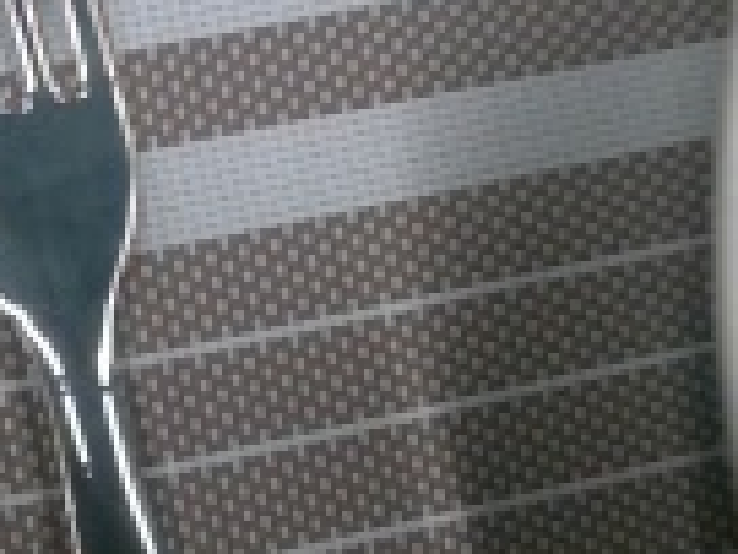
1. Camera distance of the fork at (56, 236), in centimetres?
13.0
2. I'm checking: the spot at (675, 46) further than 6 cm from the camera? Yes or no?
Yes
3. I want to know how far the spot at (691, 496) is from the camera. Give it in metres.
0.148
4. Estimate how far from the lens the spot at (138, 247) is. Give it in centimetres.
13.4
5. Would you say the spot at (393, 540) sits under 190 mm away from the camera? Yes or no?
Yes
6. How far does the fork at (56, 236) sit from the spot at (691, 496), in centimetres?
8.2
